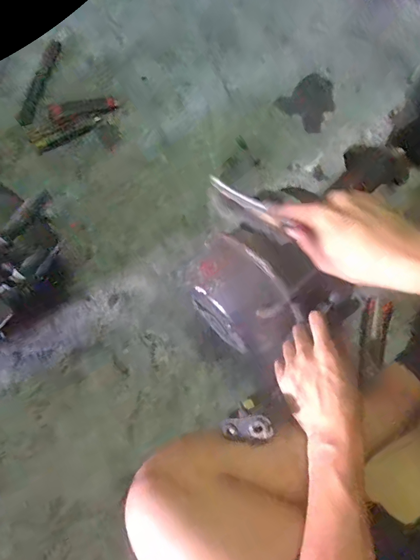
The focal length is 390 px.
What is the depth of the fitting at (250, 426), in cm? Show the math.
Opposite edges: (220, 428), (273, 428)
Physical size ≈ 5.9 cm
Size in the image = 273 - 220 = 53 px
Depth = focal length * physical size / size in the image = 390 * 5.9 / 53 = 43.4 cm
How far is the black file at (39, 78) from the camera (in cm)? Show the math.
Opposite edges: (57, 40), (21, 126)
Physical size ≈ 19.3 cm
Size in the image = sqrt((57 - 21)^2 + (126 - 40)^2) = 93 px
Depth = focal length * physical size / size in the image = 390 * 19.3 / 93 = 80.9 cm
